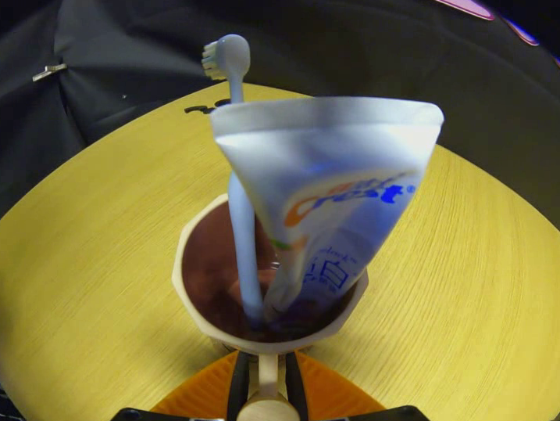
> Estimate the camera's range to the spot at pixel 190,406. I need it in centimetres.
roughly 6 cm
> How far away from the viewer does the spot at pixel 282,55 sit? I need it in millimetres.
roughly 414 mm
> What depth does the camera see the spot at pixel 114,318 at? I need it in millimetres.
roughly 165 mm
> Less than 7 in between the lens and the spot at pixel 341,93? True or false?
false
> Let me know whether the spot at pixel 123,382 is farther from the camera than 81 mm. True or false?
true
